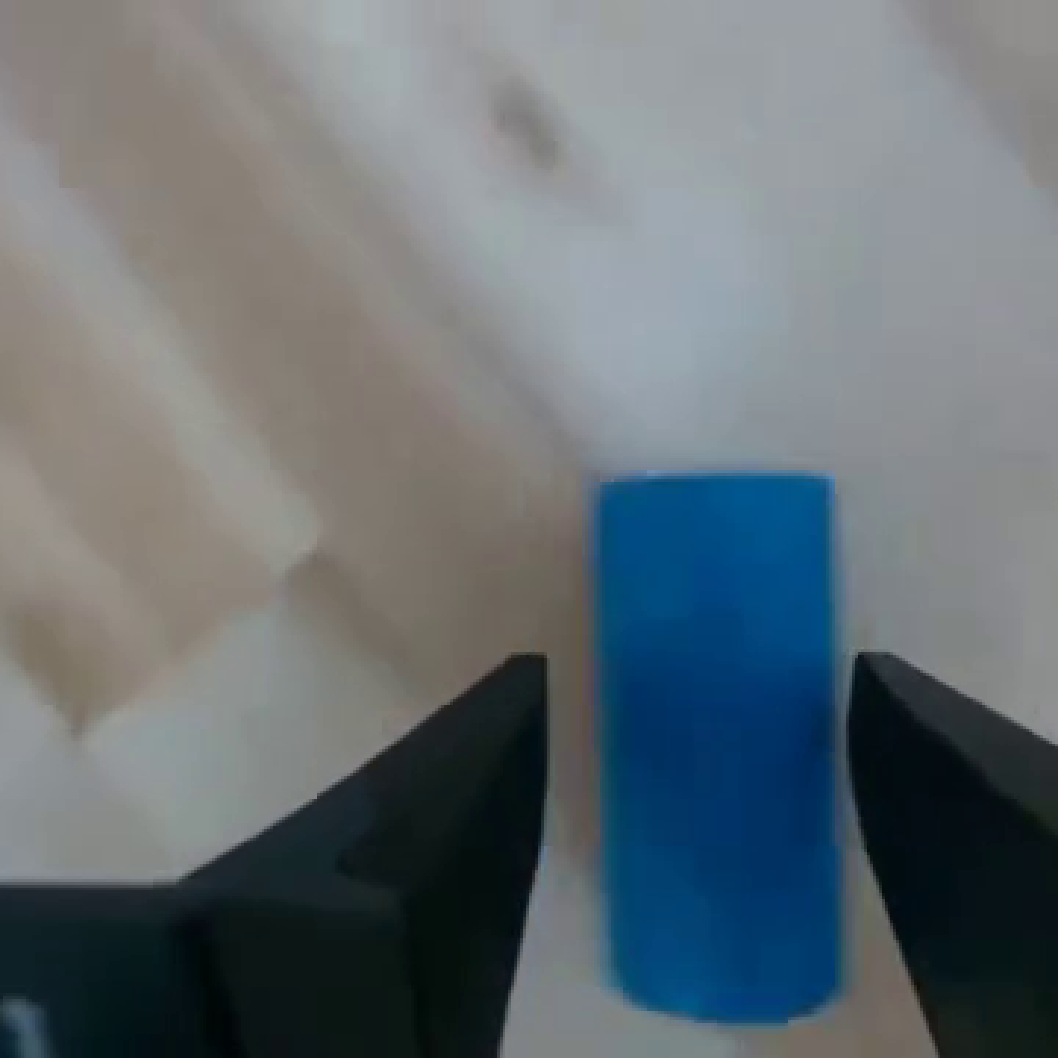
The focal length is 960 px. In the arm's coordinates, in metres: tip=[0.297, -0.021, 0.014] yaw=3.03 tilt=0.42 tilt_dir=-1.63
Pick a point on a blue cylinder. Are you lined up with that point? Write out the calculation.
Blue cylinder: at (715, 733)
Where the gripper would land: (704, 699)
Offset right in the image ≈ 0.001 m
Offset up in the image ≈ -0.003 m
Image right, in the arm's axes = (cos(yaw), sin(yaw)) = (cos(3.03), sin(3.03)) = (-0.994, 0.111)
Image up, in the arm's axes = (-sin(yaw), cos(yaw)) = (-0.111, -0.994)
Move = offset right × image right + offset up × image up = 0.001 × (-0.994, 0.111) + (-0.003) × (-0.111, -0.994) = (-0.001, 0.003) m
New position = tip + move = (0.297, -0.021) + (-0.001, 0.003) = (0.296, -0.018) m
Distance to move = √((-0.001)² + 0.003²) = 0.003 m
Lined up (within 0.02 m)? 0.003 < 0.02, so yes
